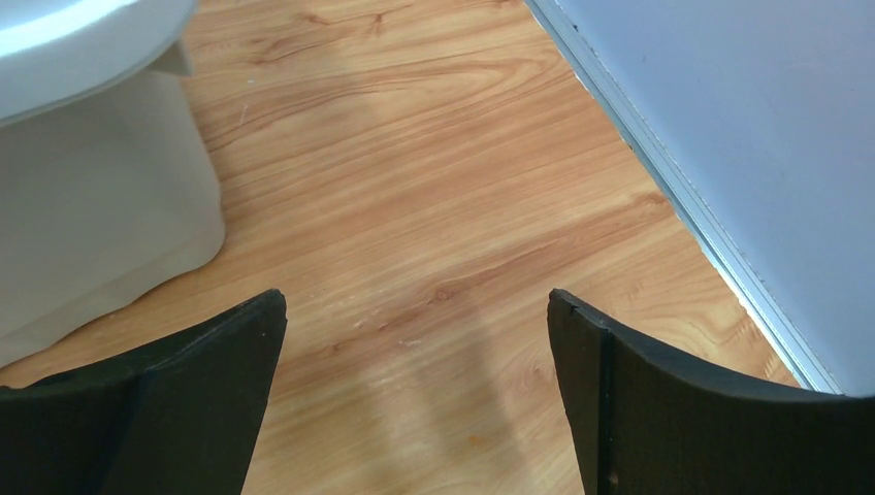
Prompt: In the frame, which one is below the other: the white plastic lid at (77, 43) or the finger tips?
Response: the finger tips

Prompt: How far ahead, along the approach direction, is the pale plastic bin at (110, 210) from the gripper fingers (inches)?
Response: 0.3in

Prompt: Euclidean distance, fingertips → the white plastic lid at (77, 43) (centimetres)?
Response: 10.8cm

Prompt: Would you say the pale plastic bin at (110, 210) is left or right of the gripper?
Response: left

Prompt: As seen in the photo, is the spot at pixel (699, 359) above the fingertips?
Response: no

